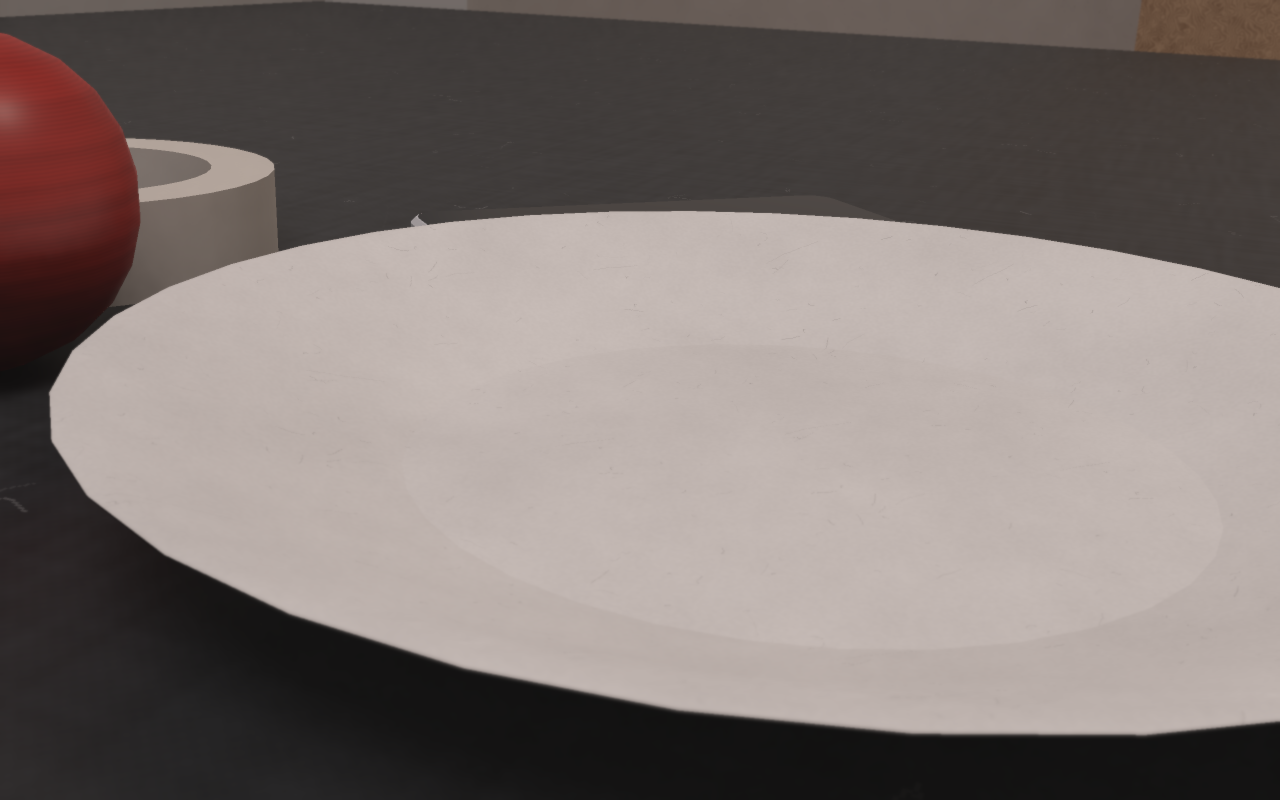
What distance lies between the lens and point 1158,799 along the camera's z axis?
0.493 ft

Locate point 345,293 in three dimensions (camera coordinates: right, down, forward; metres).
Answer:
(-0.059, -0.021, 0.276)

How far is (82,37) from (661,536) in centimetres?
95.5

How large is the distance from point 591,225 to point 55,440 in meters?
0.169

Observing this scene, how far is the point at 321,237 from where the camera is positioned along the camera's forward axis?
1.320ft

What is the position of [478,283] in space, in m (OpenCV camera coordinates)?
(-0.035, -0.025, 0.297)

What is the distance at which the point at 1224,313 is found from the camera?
0.279 metres

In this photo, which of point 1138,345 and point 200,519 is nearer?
point 200,519

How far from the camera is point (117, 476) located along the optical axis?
16.8 centimetres

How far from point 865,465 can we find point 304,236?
0.742ft

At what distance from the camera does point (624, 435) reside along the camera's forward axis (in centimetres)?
24.1

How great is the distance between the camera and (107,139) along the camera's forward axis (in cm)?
26.2

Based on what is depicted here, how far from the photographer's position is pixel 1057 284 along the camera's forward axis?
30.4 centimetres

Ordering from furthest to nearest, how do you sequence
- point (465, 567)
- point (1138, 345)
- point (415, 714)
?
point (1138, 345), point (465, 567), point (415, 714)

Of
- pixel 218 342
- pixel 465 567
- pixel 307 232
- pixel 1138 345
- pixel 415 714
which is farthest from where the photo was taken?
pixel 307 232

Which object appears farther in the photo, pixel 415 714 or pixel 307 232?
pixel 307 232

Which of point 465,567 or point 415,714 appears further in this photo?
point 465,567

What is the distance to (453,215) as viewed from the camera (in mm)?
398

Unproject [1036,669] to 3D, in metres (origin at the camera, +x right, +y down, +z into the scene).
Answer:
(0.045, 0.031, 0.158)

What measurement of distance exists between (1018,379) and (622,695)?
178 mm

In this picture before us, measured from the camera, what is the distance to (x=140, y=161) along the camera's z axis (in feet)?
1.297

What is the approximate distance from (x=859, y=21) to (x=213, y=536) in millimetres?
3860

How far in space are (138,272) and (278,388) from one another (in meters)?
0.111
